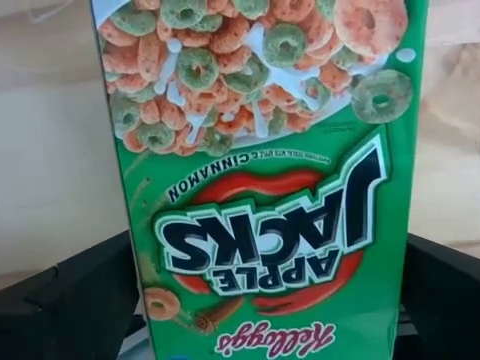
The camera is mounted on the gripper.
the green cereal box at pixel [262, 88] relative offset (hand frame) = left 0.2 inches, up 2.0 inches and back 0.8 inches
